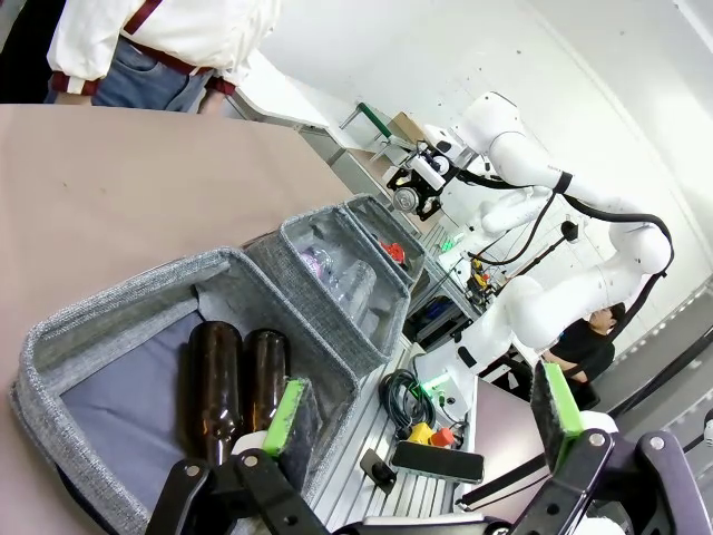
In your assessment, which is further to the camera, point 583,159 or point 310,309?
point 583,159

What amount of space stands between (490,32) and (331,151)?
1547 millimetres

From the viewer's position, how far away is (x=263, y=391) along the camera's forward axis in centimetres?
36.9

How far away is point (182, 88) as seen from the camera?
2.291 ft

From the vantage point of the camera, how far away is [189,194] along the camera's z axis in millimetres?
576

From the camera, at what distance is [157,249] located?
45.4cm

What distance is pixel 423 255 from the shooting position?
1.018 metres

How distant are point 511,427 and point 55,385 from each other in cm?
117.7

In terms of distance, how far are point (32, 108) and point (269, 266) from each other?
0.415 metres

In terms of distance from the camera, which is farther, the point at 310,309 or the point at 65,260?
the point at 310,309

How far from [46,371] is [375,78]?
9.187ft

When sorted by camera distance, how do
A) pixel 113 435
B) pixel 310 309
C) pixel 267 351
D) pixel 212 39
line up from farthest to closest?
pixel 212 39
pixel 310 309
pixel 267 351
pixel 113 435

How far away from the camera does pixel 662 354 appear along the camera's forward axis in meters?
2.245

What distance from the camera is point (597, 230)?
2.442 metres

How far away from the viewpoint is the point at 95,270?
36.0 cm

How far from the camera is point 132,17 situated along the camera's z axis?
48.2 centimetres

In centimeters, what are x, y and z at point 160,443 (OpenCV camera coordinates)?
(-16.7, 14.5, 29.7)

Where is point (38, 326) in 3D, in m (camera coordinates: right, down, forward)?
(-0.199, 0.033, 0.196)

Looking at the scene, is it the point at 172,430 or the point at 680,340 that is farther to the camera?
the point at 680,340

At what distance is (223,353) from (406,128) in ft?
7.428

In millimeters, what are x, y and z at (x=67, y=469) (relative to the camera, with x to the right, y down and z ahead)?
(-183, 124, 186)

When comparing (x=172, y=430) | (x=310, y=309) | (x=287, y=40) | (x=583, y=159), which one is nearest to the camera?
(x=172, y=430)

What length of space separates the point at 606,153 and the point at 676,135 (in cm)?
58.8
